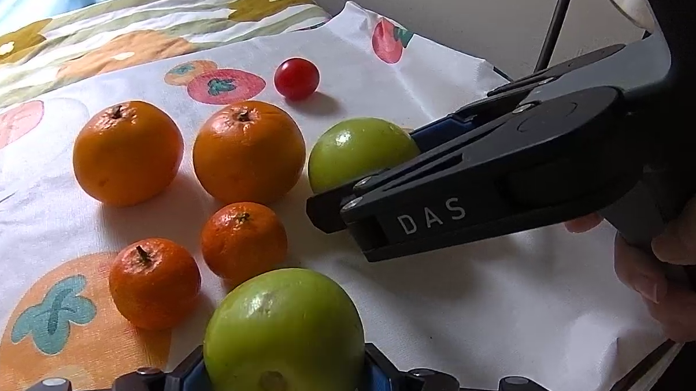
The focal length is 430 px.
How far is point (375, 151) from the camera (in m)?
0.180
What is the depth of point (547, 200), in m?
0.083
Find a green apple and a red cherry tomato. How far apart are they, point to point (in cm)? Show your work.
Green apple: pixel (285, 337), depth ≈ 11.3 cm
Red cherry tomato: pixel (295, 77), depth ≈ 28.3 cm
Difference in the image plane ≈ 14.7 cm
Depth difference = 28.3 - 11.3 = 17.0 cm
Distance = √(difference in the image plane² + depth difference²) = √(14.7² + 17.0²) = 22.5 cm
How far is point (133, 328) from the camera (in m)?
0.176
